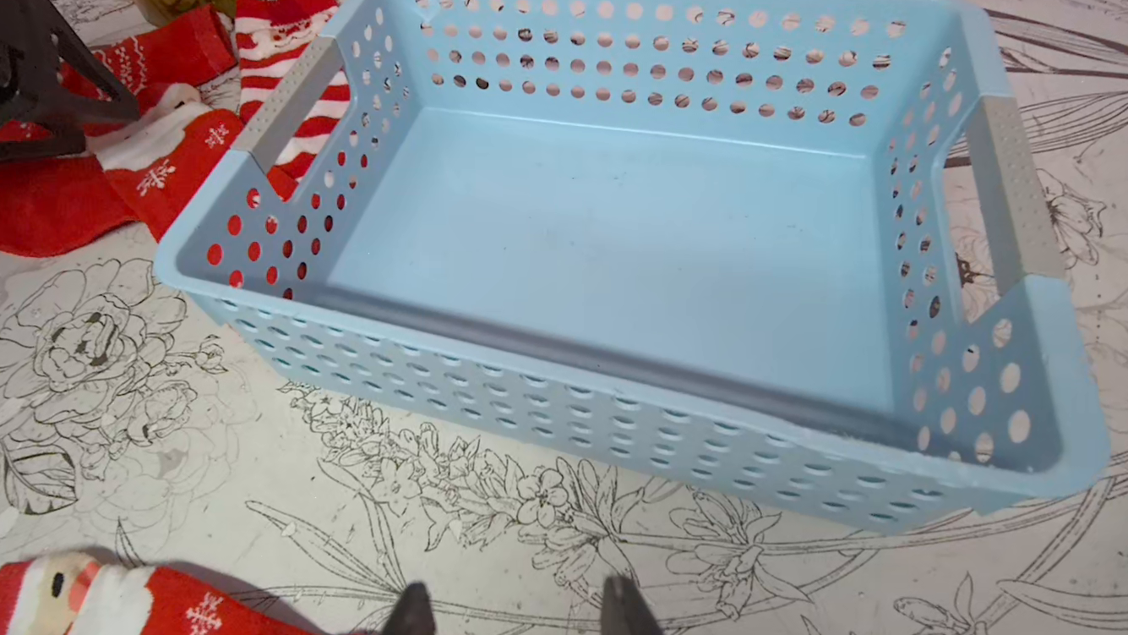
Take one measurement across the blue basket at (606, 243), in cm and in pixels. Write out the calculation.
Physical size ≈ 29.6 cm
Edge pixels: (176, 221), (1063, 271)
Apparent size = √((1063 - 176)² + (271 - 221)²) = 888 px
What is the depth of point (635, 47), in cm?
30.4
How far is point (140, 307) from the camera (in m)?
0.307
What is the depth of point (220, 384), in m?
0.276
